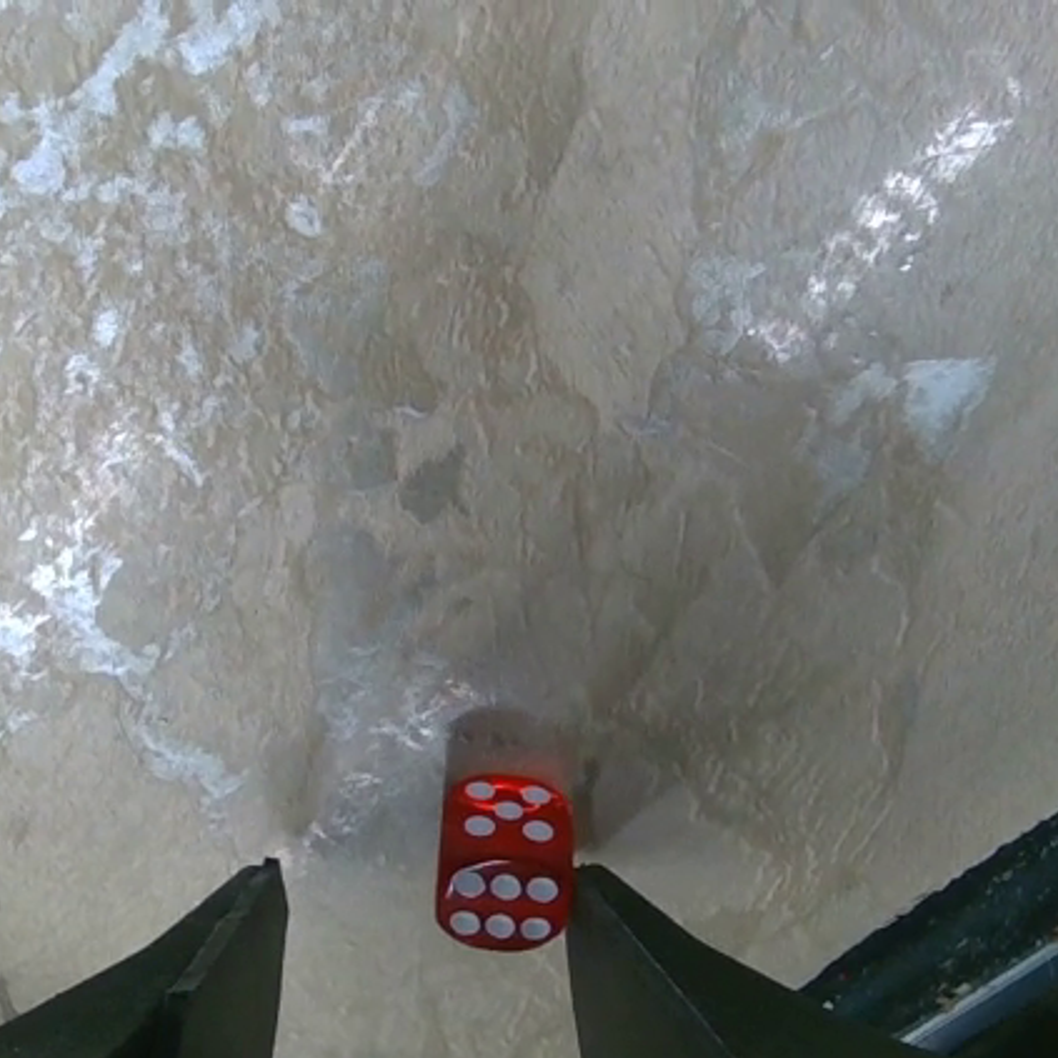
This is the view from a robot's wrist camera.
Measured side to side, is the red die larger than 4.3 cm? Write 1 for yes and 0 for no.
0
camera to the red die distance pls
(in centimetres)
14 cm.
